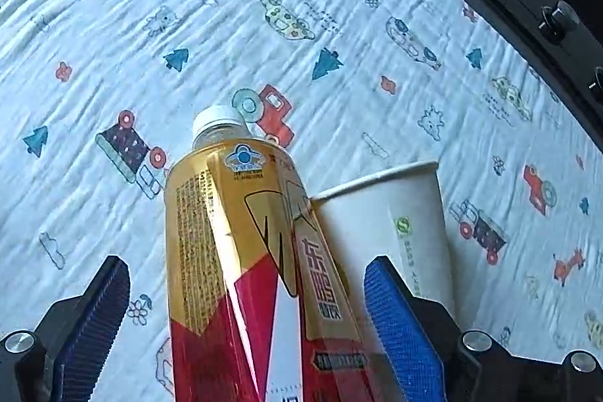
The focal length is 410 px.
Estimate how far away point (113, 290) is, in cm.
10.2
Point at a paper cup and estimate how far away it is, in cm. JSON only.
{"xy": [392, 214], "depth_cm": 16.8}
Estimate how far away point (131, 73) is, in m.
0.244
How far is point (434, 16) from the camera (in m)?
0.313
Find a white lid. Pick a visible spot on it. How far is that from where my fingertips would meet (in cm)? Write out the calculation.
Where the fingertips would meet: pixel (246, 270), depth ≈ 12.9 cm
White lid: pixel (217, 116), depth ≈ 20.7 cm
Forward = object depth - fingertip depth = 20.7 - 12.9 = 7.8 cm
Right of the fingertips ≈ -1.5 cm
Down from the fingertips ≈ -5.8 cm
Straight-line distance = √(forward² + right² + down²) = √(7.8² + (-1.5)² + (-5.8)²) = 9.8 cm
